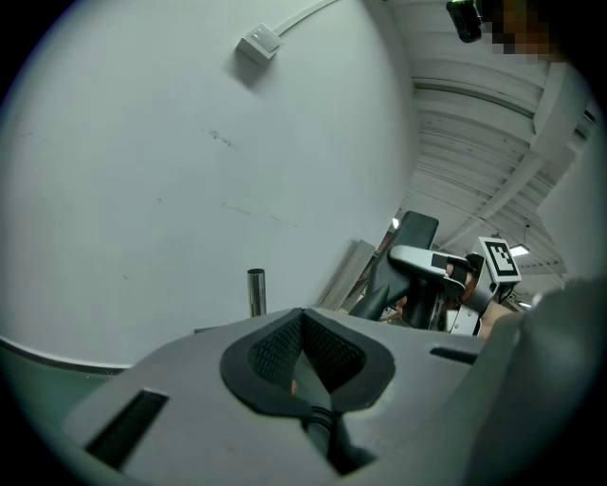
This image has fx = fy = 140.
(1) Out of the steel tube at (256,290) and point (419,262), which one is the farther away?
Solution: It's the steel tube at (256,290).
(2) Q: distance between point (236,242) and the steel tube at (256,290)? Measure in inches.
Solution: 10.1 inches
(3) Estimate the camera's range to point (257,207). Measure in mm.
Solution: It's 433 millimeters away.
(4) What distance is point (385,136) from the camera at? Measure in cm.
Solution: Roughly 75.6 centimeters.
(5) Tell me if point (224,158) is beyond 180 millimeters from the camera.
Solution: Yes
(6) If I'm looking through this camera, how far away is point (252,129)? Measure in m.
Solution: 0.309 meters, roughly.
